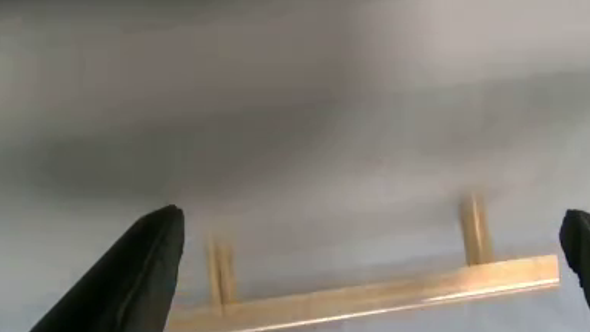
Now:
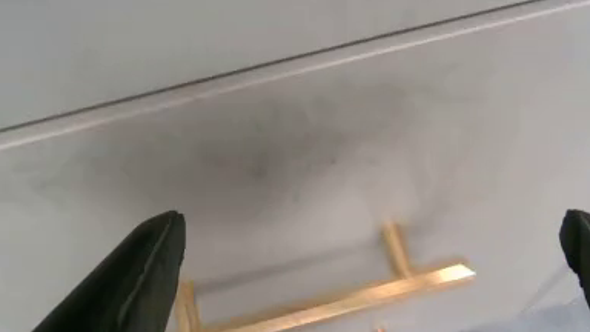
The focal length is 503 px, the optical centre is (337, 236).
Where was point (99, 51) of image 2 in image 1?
out of view
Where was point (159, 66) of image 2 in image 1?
out of view
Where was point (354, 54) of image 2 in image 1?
out of view
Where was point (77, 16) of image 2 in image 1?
out of view
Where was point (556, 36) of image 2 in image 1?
out of view
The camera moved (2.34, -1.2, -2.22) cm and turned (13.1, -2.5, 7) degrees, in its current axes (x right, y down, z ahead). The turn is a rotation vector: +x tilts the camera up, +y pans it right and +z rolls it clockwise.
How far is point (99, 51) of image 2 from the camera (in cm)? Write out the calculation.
Same point in image 1: out of view, so can't triangulate
Depth by eye ~ 12.4 cm
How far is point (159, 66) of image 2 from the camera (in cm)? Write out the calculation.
Same point in image 1: out of view, so can't triangulate
Depth by eye ~ 13.3 cm
